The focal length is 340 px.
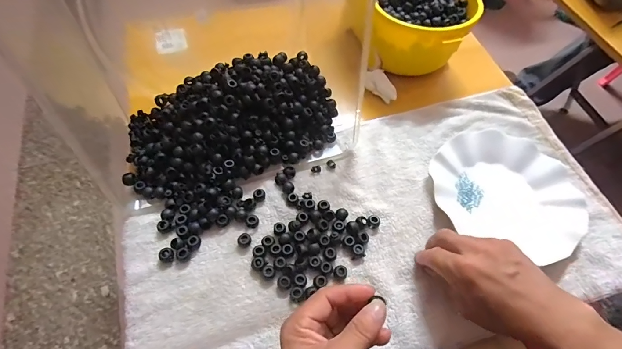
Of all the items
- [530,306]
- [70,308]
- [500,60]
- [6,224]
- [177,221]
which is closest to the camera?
[530,306]

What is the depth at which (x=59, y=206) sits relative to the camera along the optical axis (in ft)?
3.075

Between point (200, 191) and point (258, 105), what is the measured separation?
0.416 feet

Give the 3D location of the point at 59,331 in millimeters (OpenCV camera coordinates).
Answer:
(-578, 360, 777)

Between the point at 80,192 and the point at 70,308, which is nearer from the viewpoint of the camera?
the point at 70,308

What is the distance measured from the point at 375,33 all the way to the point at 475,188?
0.842 feet

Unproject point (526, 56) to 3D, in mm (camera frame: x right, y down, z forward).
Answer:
(1003, -549, 1577)

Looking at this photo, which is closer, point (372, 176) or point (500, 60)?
point (372, 176)

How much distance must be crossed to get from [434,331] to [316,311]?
0.490ft

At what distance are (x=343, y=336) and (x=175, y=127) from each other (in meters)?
0.308

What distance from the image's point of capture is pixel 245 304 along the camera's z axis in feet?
1.163

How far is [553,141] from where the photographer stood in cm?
50.0

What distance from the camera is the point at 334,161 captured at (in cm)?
45.3

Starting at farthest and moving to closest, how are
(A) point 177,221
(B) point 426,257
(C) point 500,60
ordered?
1. (C) point 500,60
2. (A) point 177,221
3. (B) point 426,257

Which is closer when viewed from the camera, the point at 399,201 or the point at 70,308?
the point at 399,201

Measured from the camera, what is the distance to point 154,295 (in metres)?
0.354

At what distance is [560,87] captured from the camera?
1155 millimetres

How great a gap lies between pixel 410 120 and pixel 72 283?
88.6 cm

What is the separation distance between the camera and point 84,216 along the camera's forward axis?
0.933 m

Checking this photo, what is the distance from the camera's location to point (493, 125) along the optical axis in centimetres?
50.8

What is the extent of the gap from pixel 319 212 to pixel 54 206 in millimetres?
896

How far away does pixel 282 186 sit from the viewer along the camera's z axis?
0.424m

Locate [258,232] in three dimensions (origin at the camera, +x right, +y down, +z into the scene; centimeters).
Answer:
(-6.2, 6.8, 39.8)
